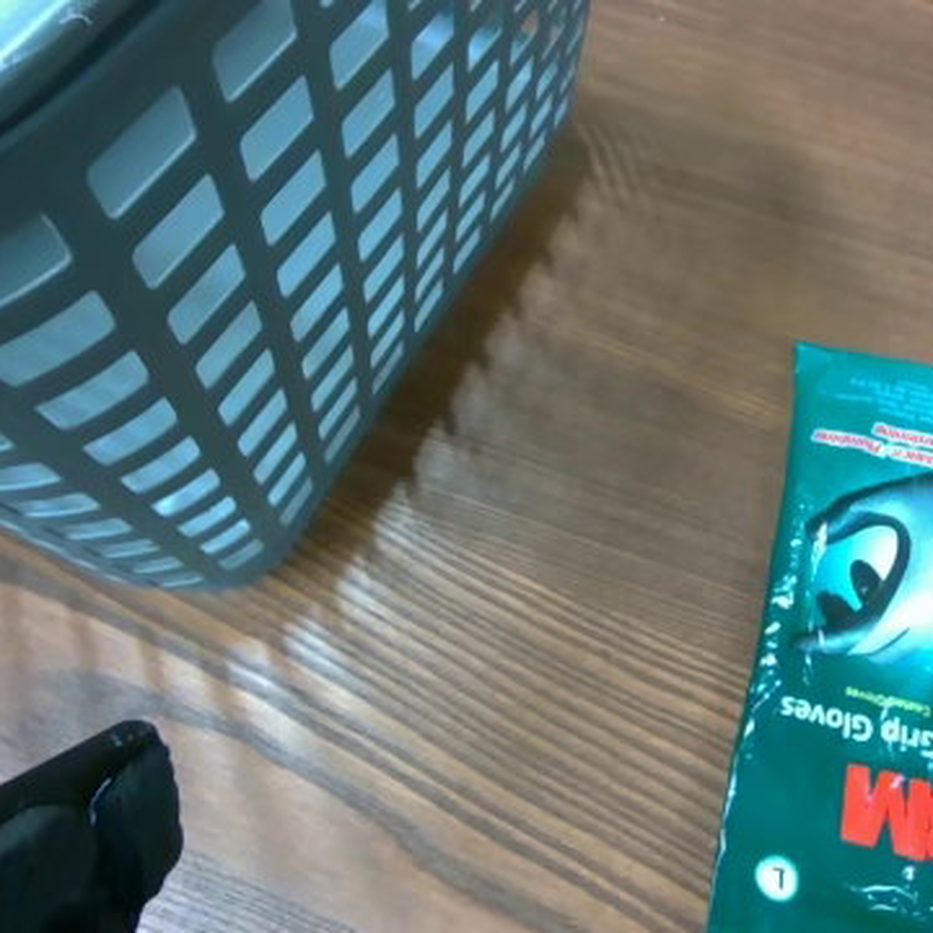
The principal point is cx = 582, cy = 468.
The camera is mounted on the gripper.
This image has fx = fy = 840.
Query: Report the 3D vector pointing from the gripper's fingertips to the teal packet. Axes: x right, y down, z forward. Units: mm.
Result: (139, 42, 258)
